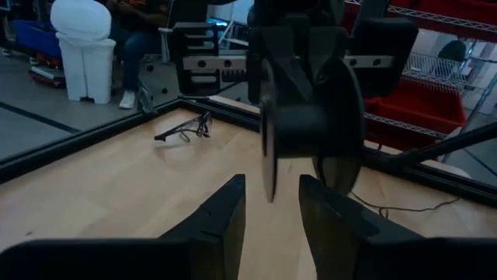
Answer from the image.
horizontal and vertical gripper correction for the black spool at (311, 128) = right by 18 mm / up by 22 mm
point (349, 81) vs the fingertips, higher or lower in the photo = higher
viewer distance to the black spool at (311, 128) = 115 mm
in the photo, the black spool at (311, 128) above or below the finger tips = above
